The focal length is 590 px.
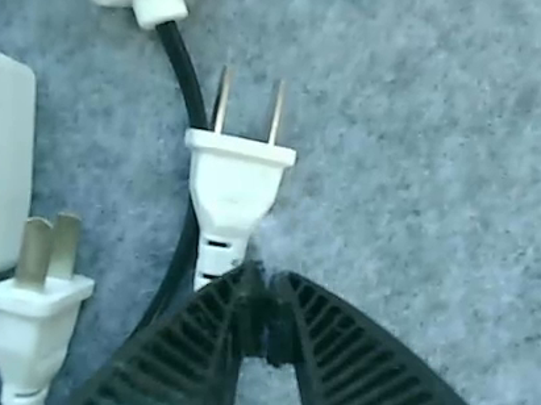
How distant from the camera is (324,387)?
9.4cm

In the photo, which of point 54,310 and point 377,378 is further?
point 54,310

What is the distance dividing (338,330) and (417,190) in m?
0.05

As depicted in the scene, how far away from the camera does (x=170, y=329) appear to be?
0.350 ft

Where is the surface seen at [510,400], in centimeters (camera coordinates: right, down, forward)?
(5.4, 4.5, 13.4)

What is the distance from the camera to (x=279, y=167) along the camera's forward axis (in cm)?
13.1

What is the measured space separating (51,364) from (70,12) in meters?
0.08

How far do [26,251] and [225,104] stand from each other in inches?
2.10

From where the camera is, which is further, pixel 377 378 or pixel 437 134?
pixel 437 134

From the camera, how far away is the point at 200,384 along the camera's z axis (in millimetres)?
95

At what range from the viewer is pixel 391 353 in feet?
0.33

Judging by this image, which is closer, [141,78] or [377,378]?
[377,378]

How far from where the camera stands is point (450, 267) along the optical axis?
136 millimetres

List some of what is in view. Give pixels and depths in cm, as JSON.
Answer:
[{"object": "plug", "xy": [233, 183], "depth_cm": 12.9}]

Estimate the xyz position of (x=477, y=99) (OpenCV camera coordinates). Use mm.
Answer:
(49, -24, 137)

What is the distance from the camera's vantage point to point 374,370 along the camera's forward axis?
0.10 meters

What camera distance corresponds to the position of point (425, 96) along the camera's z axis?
0.453 ft

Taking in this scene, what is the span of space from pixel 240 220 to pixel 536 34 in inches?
3.25
